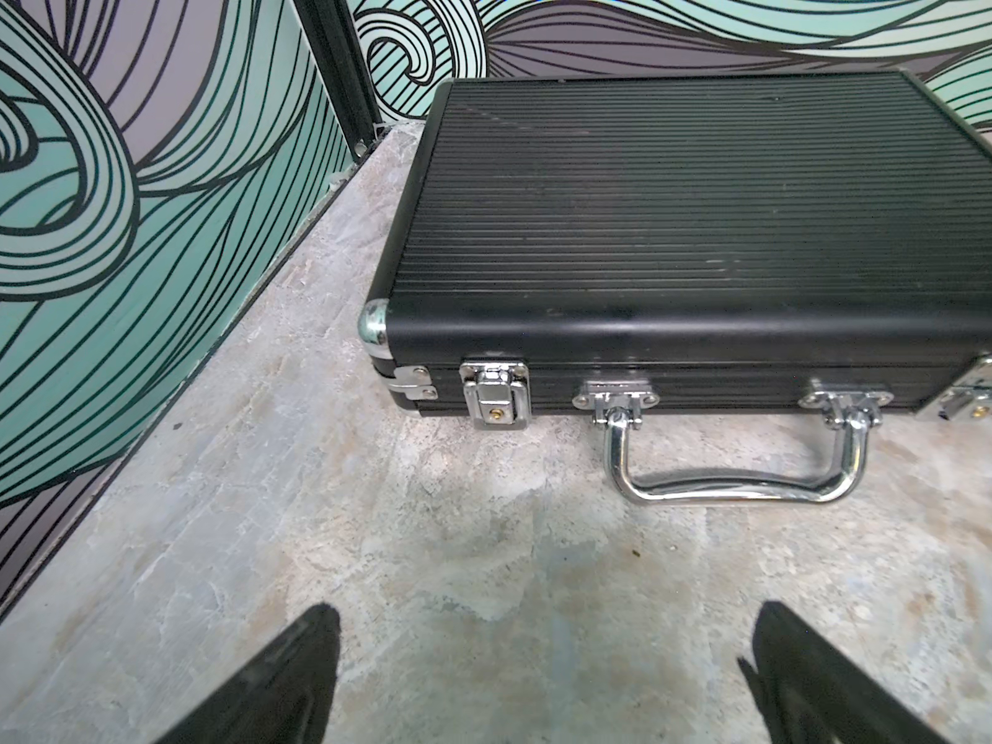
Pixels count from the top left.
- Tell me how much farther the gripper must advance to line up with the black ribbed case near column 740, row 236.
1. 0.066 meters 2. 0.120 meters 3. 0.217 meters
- 2.
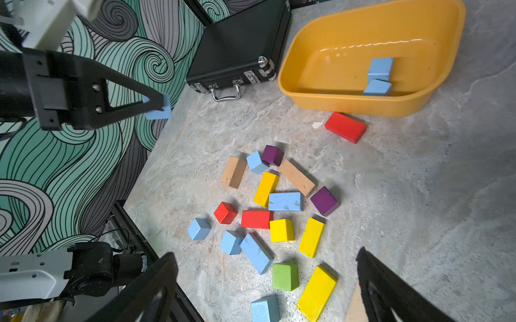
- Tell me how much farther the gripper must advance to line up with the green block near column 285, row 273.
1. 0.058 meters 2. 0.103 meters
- 2.
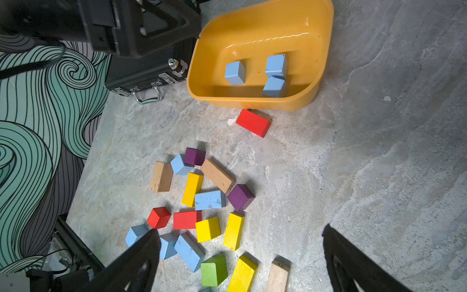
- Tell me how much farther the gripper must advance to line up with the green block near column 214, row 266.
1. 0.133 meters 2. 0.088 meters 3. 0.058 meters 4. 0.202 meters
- 2.
